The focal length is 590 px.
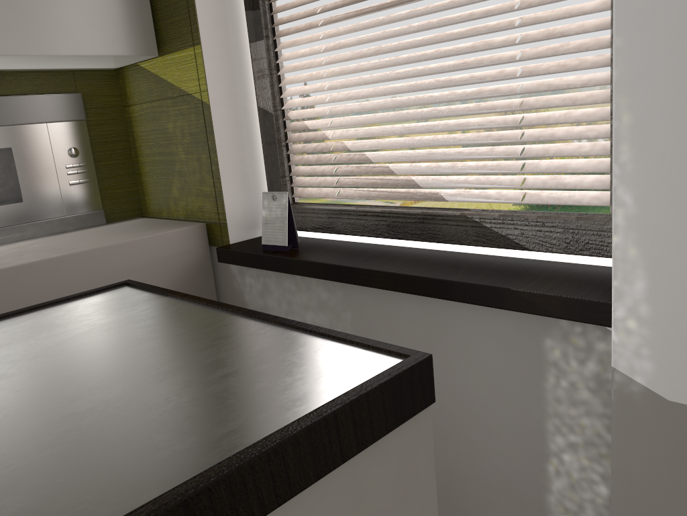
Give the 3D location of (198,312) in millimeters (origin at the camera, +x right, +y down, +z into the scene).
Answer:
(-204, 77, 837)

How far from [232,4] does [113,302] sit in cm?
126

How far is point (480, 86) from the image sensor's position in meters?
10.1

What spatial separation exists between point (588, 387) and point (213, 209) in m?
1.26

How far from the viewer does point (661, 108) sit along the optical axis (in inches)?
34.2

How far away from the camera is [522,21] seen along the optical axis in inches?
50.7

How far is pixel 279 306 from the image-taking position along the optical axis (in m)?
1.82

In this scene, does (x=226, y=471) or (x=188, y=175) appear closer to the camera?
(x=226, y=471)

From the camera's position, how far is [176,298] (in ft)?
3.02

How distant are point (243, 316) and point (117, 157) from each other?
1641 millimetres

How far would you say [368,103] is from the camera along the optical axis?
166 cm

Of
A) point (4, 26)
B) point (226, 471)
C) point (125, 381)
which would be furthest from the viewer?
point (4, 26)

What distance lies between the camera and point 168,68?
6.37 feet

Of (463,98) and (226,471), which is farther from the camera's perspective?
(463,98)

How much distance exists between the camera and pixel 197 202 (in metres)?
2.01

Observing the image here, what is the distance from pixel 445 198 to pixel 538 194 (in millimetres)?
249

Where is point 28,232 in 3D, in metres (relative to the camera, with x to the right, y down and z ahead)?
(-1.06, -0.08, 2.00)

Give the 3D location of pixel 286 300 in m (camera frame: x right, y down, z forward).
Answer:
(-0.17, 0.13, 1.79)

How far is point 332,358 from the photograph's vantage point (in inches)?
24.8

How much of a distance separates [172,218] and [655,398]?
65.7 inches

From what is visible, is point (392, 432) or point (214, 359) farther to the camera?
point (214, 359)

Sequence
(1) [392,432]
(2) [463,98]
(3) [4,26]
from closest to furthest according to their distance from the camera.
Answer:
(1) [392,432]
(2) [463,98]
(3) [4,26]

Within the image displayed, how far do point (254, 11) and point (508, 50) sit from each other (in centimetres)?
920
